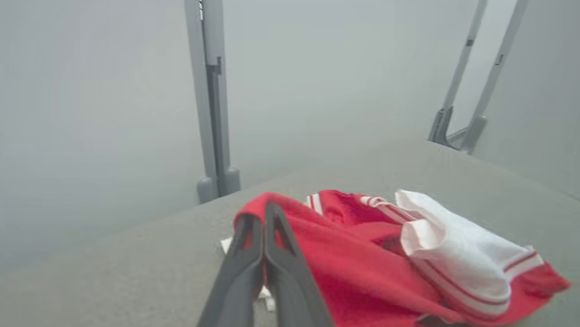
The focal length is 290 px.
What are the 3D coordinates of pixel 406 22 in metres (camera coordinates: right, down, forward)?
(0.333, -0.405, 0.888)

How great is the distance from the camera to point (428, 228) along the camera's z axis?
202 mm

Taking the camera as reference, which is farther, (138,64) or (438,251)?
(138,64)

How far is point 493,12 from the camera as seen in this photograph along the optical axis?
1098mm

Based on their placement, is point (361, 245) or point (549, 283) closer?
point (361, 245)

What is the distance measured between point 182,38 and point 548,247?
631 mm

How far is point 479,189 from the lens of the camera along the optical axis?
0.461m

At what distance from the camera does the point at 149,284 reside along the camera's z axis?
0.874 feet

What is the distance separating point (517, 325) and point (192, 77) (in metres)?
0.598

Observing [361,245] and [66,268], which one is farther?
[66,268]

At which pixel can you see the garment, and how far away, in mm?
(392, 260), 182 mm

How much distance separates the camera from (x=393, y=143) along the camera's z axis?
0.621 m

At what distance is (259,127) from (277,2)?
0.267 meters

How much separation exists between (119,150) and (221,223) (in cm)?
31.2

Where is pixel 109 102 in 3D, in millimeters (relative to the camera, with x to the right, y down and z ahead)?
(-315, -107, 491)

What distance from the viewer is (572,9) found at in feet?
2.964

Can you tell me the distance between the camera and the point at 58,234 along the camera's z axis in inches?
20.11

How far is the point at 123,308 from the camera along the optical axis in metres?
0.239
